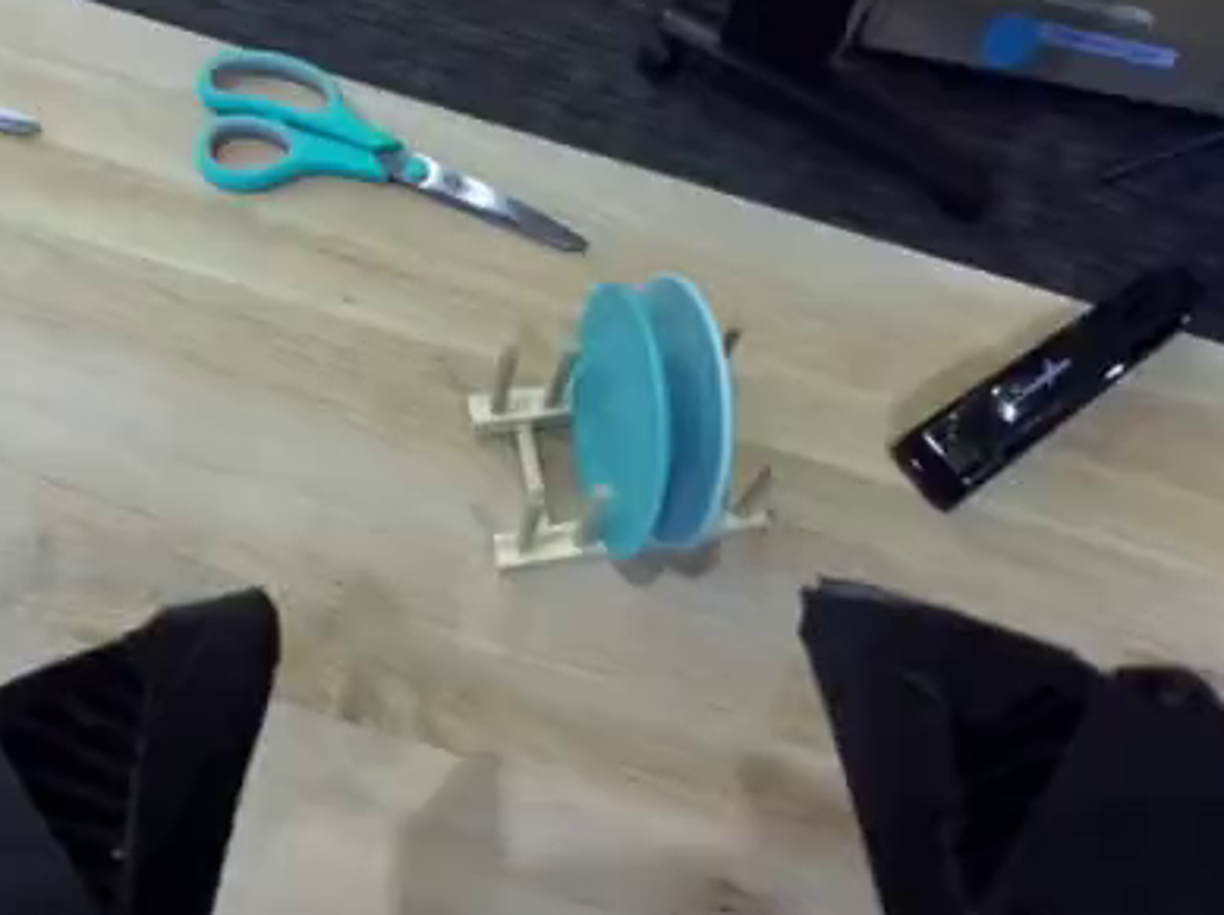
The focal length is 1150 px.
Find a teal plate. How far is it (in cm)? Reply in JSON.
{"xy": [621, 378], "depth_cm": 45.9}
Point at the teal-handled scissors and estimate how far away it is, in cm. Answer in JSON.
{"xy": [325, 139], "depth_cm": 57.2}
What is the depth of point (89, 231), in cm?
55.3
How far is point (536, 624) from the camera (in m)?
0.515
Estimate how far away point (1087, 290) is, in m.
1.655
